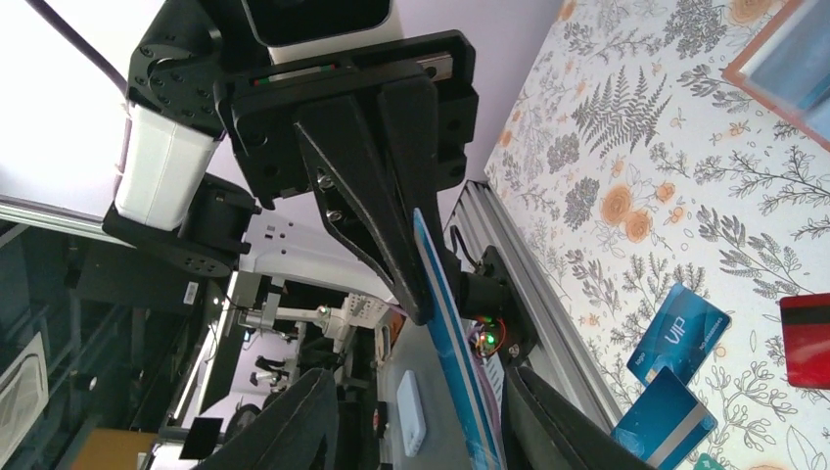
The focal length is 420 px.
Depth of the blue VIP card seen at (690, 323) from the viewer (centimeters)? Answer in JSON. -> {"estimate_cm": 31.7}
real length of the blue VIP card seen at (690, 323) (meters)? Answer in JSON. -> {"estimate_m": 0.068}
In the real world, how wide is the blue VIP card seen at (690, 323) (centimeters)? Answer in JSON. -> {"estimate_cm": 4.8}
